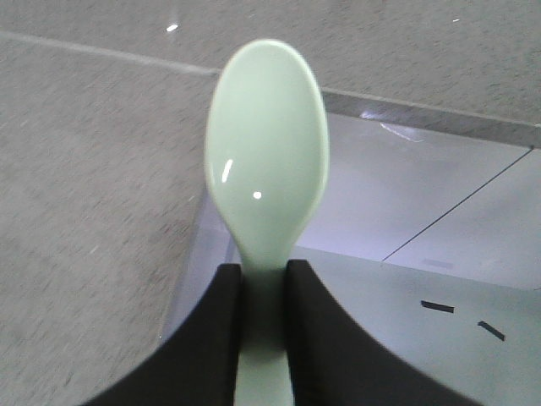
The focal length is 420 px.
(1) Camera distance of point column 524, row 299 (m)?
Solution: Roughly 1.203 m
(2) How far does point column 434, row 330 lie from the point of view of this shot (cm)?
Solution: Roughly 116.9 cm
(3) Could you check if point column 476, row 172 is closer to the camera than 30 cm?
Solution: No
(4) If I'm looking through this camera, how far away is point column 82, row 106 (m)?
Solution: Roughly 0.407 m
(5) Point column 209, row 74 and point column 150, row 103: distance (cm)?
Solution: Roughly 10.6 cm
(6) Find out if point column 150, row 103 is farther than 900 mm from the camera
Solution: No
